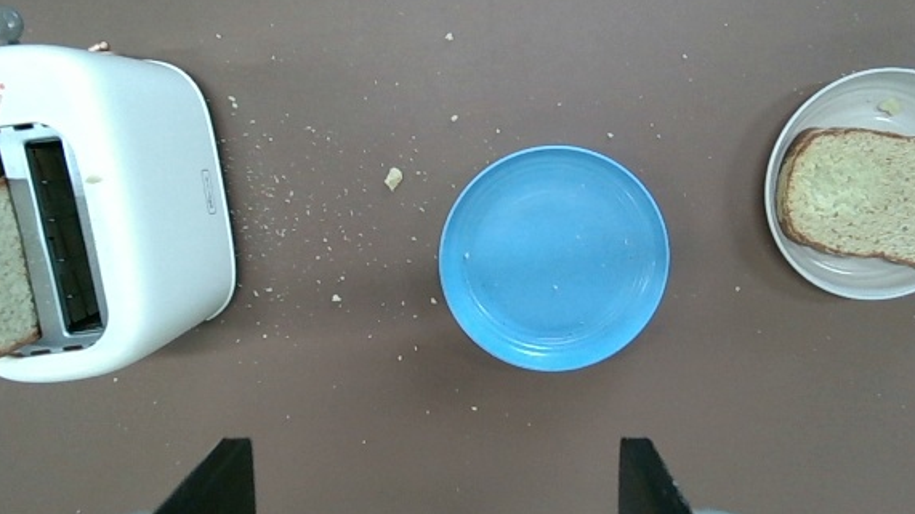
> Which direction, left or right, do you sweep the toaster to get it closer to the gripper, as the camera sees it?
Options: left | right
right
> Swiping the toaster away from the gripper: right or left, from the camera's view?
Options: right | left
left
